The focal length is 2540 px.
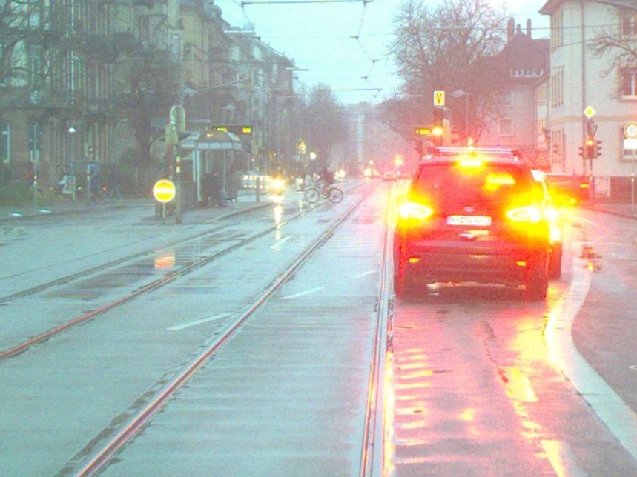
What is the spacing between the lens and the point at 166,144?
7242 centimetres

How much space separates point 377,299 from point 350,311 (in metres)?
2.52

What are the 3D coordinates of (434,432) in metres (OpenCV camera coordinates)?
(0.68, 1.14, 14.96)

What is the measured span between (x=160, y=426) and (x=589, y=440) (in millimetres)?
2726

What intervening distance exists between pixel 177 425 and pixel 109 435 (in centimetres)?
73

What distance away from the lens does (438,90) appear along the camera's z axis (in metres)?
73.2

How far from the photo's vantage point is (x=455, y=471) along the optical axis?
13078 mm

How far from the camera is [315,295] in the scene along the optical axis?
30.7 meters

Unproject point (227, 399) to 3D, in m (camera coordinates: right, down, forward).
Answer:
(-0.61, 1.07, 17.01)

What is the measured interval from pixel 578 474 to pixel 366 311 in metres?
14.7

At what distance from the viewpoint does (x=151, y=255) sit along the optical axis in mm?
72424

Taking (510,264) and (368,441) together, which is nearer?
(368,441)

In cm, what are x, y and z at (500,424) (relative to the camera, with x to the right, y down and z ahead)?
(111, 113, 1553)

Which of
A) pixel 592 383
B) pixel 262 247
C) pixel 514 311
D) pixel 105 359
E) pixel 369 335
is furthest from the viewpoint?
pixel 262 247

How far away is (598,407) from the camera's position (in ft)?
54.3

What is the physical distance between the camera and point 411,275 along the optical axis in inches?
1186

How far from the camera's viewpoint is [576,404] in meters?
16.4

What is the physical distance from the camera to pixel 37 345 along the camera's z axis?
22160 mm

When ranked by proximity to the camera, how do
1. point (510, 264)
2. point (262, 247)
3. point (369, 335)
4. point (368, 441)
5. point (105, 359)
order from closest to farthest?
1. point (368, 441)
2. point (105, 359)
3. point (369, 335)
4. point (510, 264)
5. point (262, 247)

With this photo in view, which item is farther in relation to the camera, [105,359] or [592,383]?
[105,359]

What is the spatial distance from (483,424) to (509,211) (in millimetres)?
14460

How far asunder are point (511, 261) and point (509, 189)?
33.4 inches
